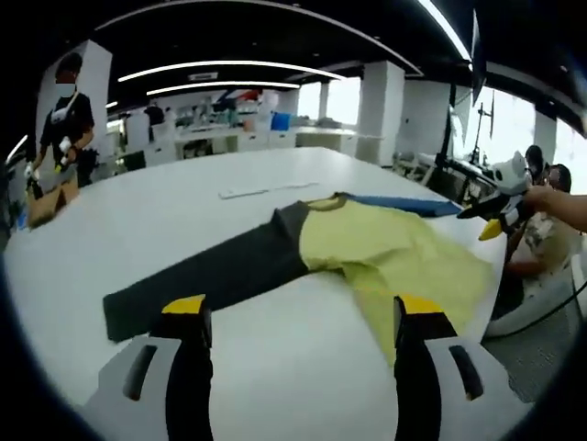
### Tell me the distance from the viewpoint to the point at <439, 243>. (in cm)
34.4 cm.

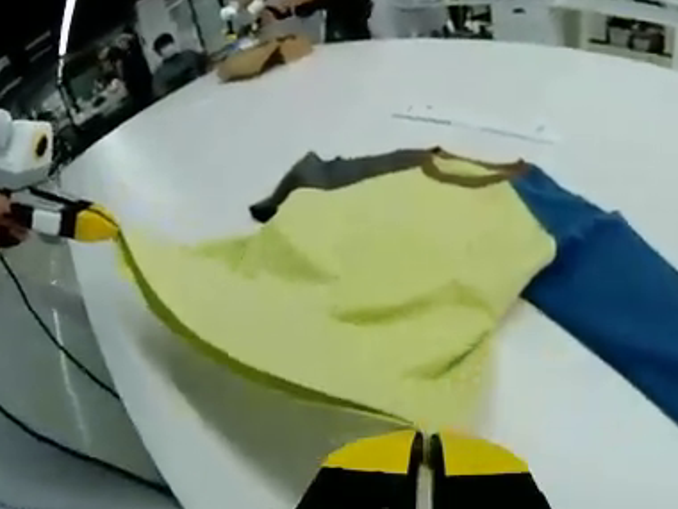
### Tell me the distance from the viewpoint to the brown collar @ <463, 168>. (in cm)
43.2 cm.

